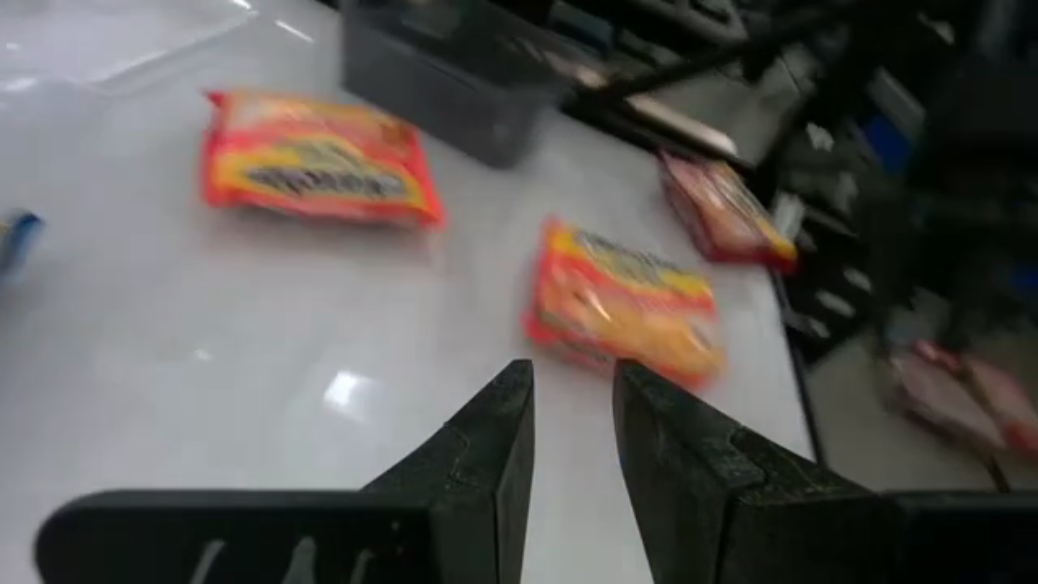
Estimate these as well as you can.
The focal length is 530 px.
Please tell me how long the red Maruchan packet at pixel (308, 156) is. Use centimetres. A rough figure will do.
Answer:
close to 14 centimetres
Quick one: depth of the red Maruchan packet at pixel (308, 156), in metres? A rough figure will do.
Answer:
0.31 metres from the camera.
